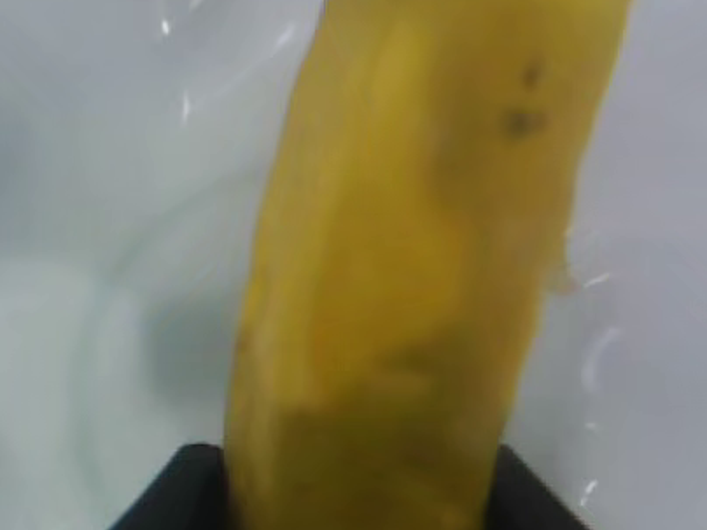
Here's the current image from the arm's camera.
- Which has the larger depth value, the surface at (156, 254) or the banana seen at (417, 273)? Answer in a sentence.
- Of the two, the surface at (156, 254) and the banana seen at (417, 273), the farther is the surface at (156, 254).
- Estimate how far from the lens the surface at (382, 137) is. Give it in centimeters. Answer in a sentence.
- From the viewpoint of this photo, the surface at (382, 137) is 9.0 cm away.
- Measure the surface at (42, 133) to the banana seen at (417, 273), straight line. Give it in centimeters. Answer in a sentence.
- Measured point to point, the surface at (42, 133) and the banana seen at (417, 273) are 8.0 cm apart.
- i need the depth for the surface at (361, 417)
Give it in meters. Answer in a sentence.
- The distance from the camera to the surface at (361, 417) is 0.090 m.
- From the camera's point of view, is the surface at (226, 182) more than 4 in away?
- Yes
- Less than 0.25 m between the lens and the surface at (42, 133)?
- Yes
